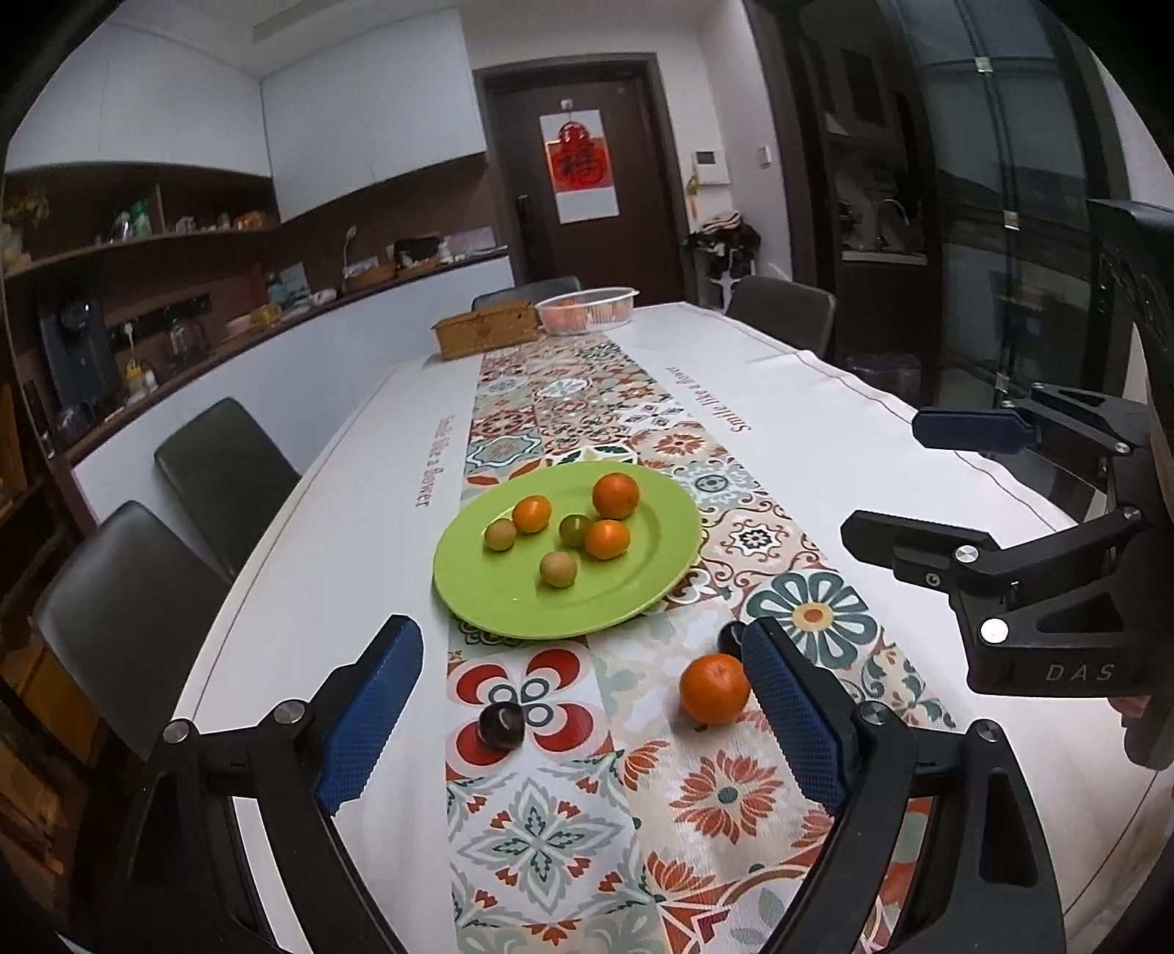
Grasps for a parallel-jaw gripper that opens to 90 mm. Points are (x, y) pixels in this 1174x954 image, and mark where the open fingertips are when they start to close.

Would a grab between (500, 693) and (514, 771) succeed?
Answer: Yes

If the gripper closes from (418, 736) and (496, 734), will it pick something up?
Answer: No

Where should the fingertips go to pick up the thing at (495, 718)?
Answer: [[470, 751], [542, 708]]

